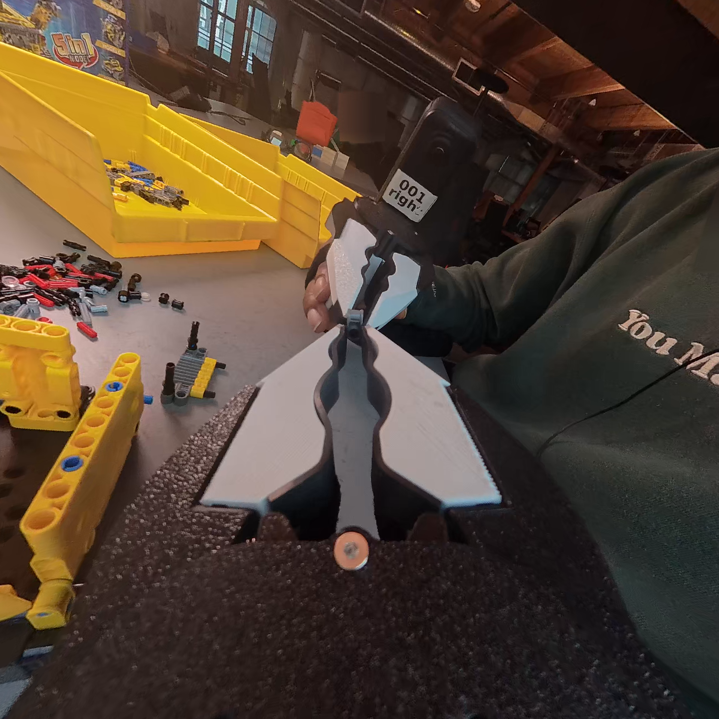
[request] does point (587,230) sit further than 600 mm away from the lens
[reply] no
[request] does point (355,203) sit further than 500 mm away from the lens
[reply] no
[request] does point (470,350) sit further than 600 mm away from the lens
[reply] no
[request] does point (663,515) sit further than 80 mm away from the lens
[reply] yes
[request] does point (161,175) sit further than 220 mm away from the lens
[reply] yes
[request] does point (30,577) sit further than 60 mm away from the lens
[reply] yes
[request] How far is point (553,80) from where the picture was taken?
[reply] 4625 mm
